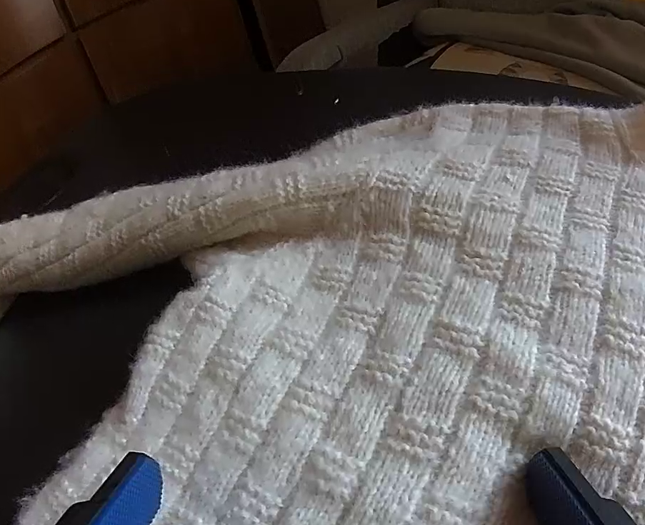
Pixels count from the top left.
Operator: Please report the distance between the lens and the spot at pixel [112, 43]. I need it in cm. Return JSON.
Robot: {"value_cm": 75.2}
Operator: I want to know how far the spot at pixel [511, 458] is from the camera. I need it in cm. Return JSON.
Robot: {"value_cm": 10.1}
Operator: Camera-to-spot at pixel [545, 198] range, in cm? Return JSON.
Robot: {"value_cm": 15.8}
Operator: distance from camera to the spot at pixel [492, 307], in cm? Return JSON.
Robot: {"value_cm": 13.3}
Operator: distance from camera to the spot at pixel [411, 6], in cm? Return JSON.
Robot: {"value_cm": 74.8}
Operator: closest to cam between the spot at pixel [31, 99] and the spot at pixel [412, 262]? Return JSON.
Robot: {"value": "spot at pixel [412, 262]"}
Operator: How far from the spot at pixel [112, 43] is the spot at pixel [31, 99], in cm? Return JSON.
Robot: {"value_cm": 20.1}
